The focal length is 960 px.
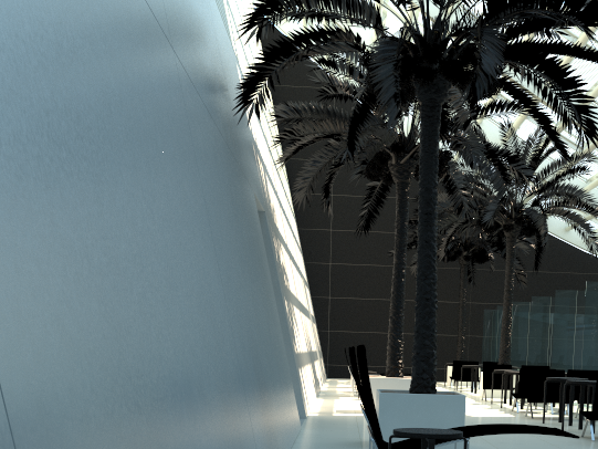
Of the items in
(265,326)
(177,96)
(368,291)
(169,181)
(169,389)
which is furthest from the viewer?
(368,291)

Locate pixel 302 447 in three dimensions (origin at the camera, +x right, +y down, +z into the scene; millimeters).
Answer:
(9, 2473, 10782)

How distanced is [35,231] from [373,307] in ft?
110

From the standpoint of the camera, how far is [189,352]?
16.5ft

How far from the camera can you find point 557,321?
22.1 meters

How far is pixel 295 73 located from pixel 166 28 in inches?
1187

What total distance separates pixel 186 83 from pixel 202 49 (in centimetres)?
238

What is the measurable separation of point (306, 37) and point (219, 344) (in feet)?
19.9

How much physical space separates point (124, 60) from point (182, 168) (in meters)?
1.42

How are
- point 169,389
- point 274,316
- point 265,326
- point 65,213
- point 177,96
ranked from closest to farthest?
point 65,213, point 169,389, point 177,96, point 265,326, point 274,316

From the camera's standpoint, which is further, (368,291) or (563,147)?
(368,291)

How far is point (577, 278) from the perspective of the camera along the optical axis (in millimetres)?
35893

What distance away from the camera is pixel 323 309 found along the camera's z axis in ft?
119

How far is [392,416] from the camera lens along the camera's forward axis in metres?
10.8

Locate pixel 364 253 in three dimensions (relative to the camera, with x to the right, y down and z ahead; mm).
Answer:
(2390, 1040, 36345)

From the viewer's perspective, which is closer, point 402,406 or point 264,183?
point 402,406

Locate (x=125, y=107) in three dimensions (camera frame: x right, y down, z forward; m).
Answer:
(-0.79, -0.51, 4.85)

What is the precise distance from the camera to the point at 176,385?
14.5 feet

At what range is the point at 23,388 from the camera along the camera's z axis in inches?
94.1

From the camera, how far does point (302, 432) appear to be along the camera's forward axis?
41.4 feet

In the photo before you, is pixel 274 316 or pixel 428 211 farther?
pixel 274 316

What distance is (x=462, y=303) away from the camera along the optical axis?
32846 mm

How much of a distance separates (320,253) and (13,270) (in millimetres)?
33897
